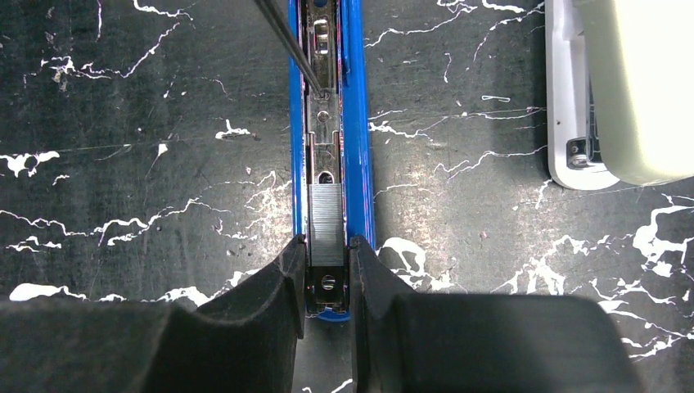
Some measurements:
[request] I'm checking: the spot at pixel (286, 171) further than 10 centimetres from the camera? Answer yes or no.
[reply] Yes.
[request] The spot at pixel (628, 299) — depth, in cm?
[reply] 16 centimetres.
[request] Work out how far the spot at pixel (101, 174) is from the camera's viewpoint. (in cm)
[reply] 17 centimetres.
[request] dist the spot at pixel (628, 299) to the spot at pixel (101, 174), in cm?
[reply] 25 centimetres.
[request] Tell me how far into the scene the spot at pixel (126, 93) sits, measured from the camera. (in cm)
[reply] 17 centimetres.
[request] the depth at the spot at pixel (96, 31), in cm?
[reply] 17 centimetres.
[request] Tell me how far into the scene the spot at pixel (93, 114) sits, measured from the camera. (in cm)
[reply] 17 centimetres.
